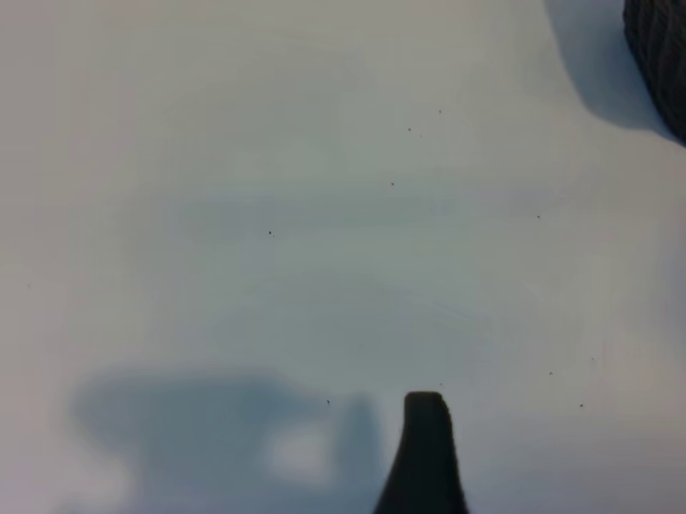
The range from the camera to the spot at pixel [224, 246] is 357 mm.
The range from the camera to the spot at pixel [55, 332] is 329 mm.
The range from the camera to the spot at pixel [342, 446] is 299 mm.
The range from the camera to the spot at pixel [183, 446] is 299 mm.
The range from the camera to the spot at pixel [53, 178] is 383 mm.
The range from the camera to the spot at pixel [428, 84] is 427 mm.
